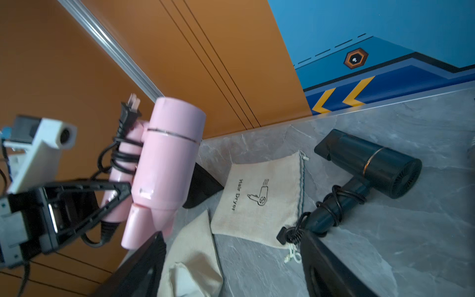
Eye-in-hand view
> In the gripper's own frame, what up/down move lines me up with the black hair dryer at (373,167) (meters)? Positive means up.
-0.060
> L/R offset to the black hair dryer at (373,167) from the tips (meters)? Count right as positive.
0.224
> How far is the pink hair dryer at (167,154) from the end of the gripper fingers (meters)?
0.122
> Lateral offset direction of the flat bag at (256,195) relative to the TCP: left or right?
right
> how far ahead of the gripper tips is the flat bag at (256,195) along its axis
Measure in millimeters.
275
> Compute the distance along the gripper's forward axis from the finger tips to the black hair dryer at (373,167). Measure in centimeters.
16.2
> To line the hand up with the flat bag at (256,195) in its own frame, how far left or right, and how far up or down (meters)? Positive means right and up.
0.062, -0.220
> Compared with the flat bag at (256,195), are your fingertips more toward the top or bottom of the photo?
bottom
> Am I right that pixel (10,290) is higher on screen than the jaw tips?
no
